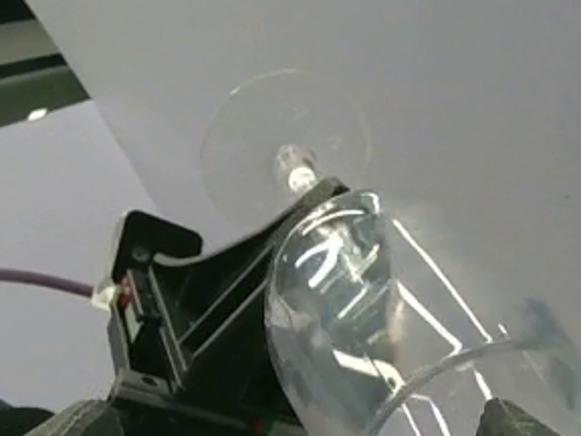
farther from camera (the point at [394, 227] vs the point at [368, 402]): The point at [394, 227].
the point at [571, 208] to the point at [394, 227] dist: 636 mm.
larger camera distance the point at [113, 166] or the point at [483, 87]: The point at [113, 166].
